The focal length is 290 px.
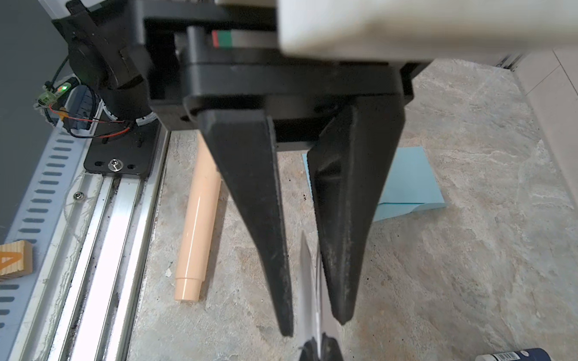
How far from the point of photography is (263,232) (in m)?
0.095

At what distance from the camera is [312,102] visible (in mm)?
97

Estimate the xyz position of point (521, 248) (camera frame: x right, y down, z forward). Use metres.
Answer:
(0.381, 0.105, 0.430)

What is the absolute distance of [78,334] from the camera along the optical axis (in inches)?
12.25

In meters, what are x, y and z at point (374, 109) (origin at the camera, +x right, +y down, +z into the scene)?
(0.029, -0.022, 0.096)

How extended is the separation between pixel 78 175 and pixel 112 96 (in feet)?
0.327

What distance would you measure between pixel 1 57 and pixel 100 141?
18.9 cm

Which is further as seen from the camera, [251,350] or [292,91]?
[251,350]

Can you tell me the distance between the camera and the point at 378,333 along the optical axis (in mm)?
344

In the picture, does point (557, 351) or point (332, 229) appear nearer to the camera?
point (332, 229)

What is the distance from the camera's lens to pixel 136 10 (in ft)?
0.286

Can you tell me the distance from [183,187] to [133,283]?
0.389ft

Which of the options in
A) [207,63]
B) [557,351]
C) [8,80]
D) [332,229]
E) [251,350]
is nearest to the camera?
[207,63]

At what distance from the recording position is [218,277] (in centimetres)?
35.2

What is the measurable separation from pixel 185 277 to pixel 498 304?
423 mm

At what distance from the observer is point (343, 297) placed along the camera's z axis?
0.105 metres

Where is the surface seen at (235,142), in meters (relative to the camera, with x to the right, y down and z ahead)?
(-0.015, -0.010, 0.088)

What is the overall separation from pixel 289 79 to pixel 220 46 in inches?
0.84

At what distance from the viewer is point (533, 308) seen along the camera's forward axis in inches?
15.23

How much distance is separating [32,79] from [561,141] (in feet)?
3.031

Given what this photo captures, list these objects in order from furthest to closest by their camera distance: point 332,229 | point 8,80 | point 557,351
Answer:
point 8,80, point 557,351, point 332,229

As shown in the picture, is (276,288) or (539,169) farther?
(539,169)

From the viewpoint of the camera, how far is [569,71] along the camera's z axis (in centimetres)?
55.4
